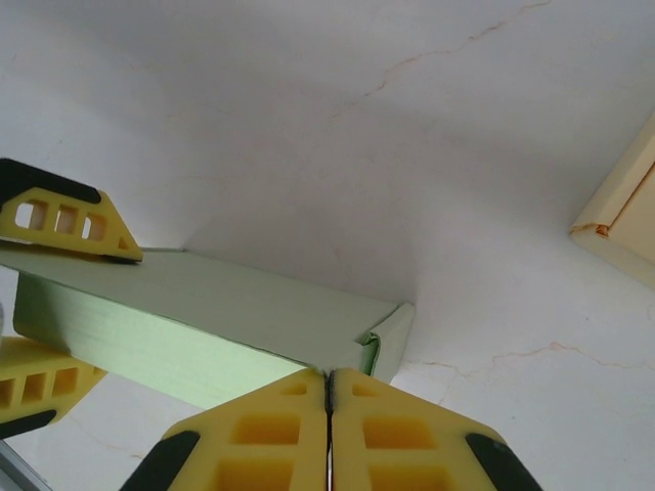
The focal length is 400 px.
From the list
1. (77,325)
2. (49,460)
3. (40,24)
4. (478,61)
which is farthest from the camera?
(40,24)

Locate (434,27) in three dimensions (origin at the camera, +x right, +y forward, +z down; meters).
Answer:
(0.060, 0.219, -0.120)

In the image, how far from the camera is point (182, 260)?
0.752ft

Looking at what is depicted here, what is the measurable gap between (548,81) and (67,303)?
9.19 inches

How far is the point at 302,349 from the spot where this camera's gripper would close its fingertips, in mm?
20

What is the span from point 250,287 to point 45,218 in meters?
0.086

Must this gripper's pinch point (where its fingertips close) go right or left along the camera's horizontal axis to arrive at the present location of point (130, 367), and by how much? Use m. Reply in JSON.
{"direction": "left", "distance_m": 0.064}

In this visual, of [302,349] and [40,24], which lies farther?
[40,24]

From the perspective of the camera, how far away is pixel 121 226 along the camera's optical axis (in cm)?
17.5

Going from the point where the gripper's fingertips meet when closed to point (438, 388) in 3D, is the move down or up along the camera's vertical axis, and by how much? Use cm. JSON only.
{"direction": "down", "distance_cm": 4.1}

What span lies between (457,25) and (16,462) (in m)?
0.426

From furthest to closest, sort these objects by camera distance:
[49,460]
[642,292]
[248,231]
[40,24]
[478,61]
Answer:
[40,24], [49,460], [248,231], [478,61], [642,292]

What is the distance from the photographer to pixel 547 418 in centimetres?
19.4

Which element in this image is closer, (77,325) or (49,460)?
(77,325)

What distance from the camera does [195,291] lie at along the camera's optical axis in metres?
0.162

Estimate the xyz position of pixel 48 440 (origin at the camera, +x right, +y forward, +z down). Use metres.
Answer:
(-0.204, 0.294, 0.144)

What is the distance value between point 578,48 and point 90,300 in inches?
9.52

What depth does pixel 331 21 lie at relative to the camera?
0.238 metres

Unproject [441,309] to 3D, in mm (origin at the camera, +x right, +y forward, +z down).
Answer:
(61, 212, 34)

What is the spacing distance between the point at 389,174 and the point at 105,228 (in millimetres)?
143

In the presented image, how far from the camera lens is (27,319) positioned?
5.66 inches

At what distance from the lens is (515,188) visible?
0.667 ft

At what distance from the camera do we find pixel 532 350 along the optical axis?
198mm

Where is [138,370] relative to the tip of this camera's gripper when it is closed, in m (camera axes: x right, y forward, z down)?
(-0.061, 0.034, 0.006)

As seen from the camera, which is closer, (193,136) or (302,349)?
(302,349)

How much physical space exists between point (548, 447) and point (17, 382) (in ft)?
0.750

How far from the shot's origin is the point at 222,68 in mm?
260
